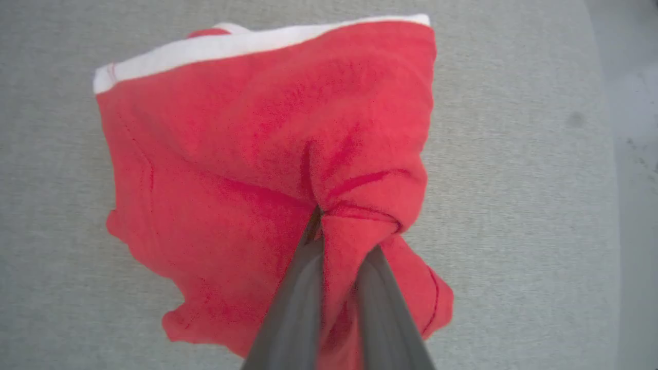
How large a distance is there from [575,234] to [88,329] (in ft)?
1.13

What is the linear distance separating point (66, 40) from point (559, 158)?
37.3cm

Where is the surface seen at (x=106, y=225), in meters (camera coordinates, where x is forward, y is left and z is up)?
(0.140, 0.126, -0.024)

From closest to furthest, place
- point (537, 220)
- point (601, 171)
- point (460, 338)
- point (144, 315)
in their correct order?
point (144, 315) < point (460, 338) < point (537, 220) < point (601, 171)

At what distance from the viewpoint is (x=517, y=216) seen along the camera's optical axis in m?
0.19

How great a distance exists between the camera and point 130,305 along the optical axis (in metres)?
0.14

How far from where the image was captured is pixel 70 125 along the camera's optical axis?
0.14 m

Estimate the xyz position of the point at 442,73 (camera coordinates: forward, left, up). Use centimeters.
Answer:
(19.8, -9.0, 8.6)

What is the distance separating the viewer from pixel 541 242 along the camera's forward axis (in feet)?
0.63

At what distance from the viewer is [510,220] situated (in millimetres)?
189

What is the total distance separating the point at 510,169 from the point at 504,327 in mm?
116

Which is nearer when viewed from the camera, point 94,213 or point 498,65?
point 94,213

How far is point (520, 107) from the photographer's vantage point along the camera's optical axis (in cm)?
21.1

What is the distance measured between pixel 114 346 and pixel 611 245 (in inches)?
14.70

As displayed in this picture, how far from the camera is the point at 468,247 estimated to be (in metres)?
0.18

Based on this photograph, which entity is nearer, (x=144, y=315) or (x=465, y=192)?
(x=144, y=315)

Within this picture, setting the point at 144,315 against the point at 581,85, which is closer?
the point at 144,315

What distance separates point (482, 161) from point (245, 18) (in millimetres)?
201

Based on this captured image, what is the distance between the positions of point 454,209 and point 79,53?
267 mm

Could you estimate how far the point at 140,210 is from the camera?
0.423 ft

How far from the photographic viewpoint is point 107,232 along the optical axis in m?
0.14

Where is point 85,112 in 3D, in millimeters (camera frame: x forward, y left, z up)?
(146, 146, 42)

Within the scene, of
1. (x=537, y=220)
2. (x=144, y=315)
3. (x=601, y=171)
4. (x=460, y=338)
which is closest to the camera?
(x=144, y=315)
